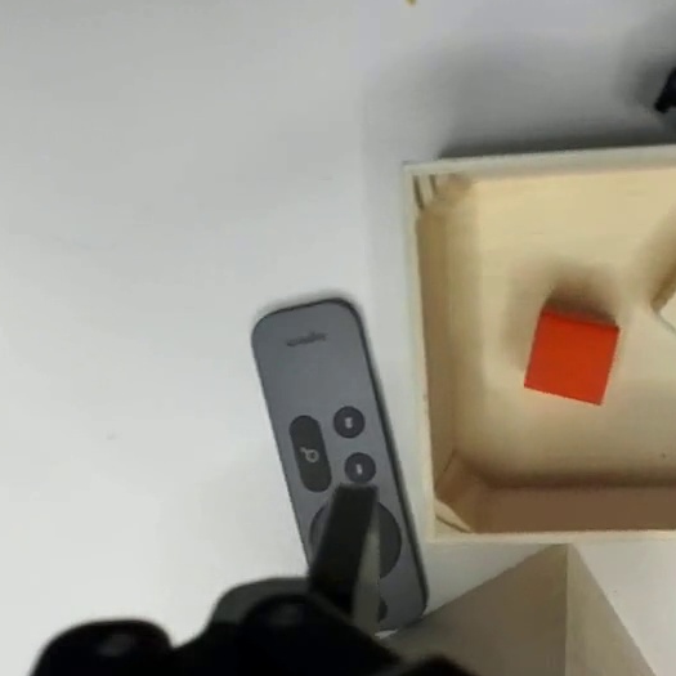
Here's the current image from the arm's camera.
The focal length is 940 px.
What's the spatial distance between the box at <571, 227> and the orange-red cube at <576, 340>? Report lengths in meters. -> That's roughly 0.050 meters.
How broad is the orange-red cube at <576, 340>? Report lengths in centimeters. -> Maybe 2.9 centimeters.
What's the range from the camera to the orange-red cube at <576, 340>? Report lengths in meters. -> It's 0.343 meters away.
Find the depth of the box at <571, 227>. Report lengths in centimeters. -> About 36.4 centimeters from the camera.
